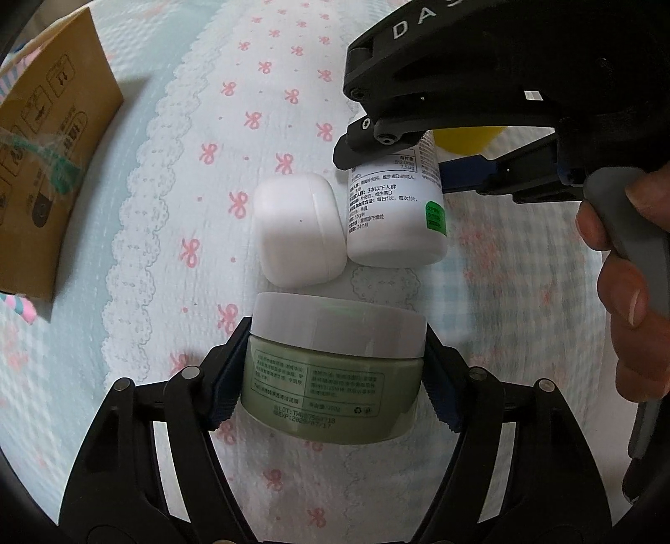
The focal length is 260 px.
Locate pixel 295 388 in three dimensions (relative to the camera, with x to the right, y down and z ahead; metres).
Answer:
(-0.013, 0.040, 0.071)

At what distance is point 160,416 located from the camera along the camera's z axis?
5.8 cm

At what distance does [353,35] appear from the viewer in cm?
19.6

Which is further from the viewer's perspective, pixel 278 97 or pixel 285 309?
pixel 278 97

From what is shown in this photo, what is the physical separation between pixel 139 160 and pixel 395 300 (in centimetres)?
18.4

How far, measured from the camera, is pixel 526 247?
17.5 centimetres

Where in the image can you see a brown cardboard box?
[45, 167]

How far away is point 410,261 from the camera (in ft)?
0.401

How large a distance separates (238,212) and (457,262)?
13.7 cm

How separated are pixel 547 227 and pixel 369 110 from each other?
0.223m

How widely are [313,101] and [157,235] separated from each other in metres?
0.137

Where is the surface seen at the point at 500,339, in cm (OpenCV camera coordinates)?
(11.7, 5.8, 15.1)

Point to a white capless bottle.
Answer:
[393,218]

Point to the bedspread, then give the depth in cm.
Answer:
(188, 125), 13.5 cm

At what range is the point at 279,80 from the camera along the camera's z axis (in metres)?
0.160

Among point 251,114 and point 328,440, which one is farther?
point 251,114

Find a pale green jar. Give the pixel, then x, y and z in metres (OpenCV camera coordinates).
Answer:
[335, 389], at (0.000, 0.039, 0.069)

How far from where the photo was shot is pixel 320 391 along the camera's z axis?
0.069 metres

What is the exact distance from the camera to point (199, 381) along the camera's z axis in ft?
0.224

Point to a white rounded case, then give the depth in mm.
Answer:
[300,230], 119 mm

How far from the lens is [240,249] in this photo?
0.128 m

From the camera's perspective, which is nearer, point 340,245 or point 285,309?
point 285,309
